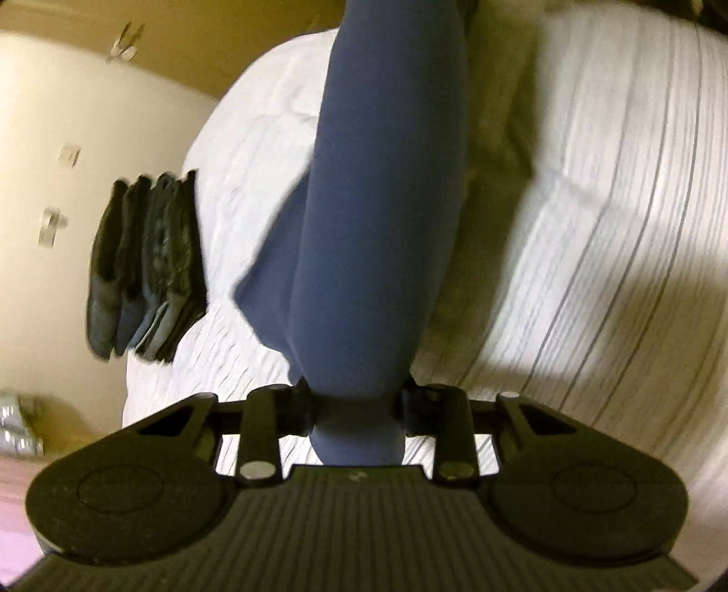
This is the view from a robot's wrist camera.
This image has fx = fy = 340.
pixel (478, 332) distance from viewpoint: 18.3 cm
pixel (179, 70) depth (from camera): 118.4 cm
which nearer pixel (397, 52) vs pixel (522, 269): pixel (397, 52)
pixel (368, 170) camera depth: 10.7 cm
